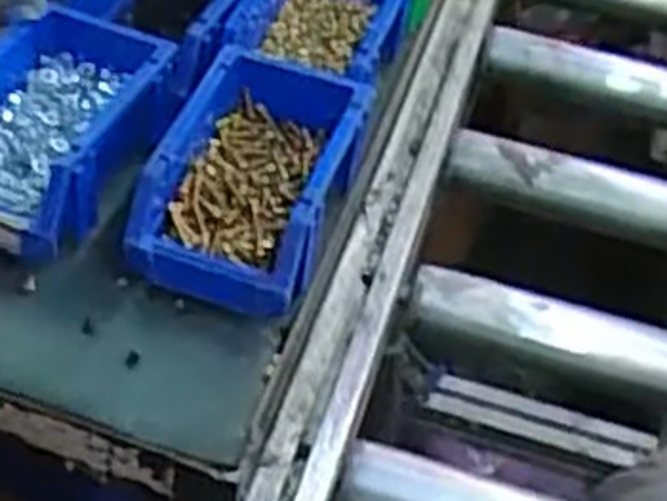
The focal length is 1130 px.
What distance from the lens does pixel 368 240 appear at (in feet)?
2.459

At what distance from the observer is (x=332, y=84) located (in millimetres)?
731

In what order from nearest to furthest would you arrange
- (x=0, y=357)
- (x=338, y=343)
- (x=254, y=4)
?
(x=0, y=357) → (x=338, y=343) → (x=254, y=4)

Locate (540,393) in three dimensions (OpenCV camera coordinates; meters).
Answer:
(0.186, 0.128, 1.035)

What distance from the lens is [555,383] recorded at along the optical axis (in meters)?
1.033

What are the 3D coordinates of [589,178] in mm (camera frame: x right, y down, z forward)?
(187, -53, 831)

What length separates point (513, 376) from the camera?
40.84 inches

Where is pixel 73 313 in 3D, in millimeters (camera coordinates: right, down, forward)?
(-151, 36, 653)

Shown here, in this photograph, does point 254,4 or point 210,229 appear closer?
point 210,229

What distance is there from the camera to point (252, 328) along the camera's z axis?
2.144 feet

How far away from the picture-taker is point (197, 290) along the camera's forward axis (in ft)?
2.140

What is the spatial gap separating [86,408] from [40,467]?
399 millimetres

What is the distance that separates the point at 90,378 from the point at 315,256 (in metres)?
0.155

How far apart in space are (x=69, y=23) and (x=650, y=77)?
471 millimetres

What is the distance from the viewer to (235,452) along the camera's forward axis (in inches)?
23.32

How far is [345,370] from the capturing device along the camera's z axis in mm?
671

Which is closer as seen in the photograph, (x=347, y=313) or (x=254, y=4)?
(x=347, y=313)

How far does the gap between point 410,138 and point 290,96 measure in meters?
0.122

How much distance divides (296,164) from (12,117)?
0.601 feet

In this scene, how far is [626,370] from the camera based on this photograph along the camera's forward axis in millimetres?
739

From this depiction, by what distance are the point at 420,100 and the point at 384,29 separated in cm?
9.5

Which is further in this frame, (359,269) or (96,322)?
(359,269)

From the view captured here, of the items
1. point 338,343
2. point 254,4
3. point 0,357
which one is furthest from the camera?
point 254,4
